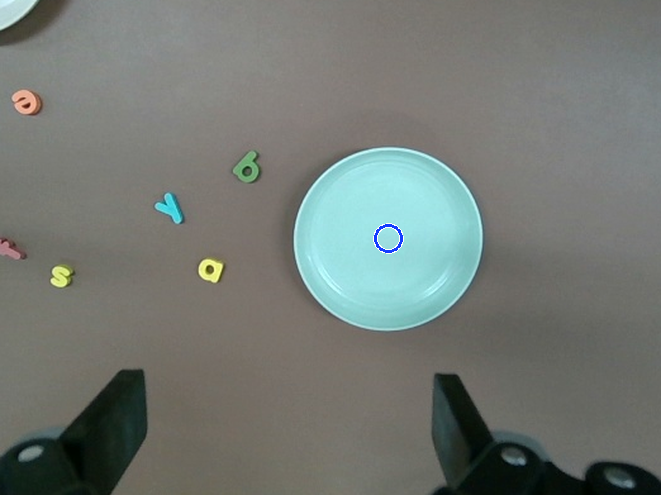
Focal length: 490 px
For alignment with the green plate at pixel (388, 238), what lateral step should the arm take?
82 mm right

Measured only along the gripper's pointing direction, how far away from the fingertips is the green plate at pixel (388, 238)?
374 mm

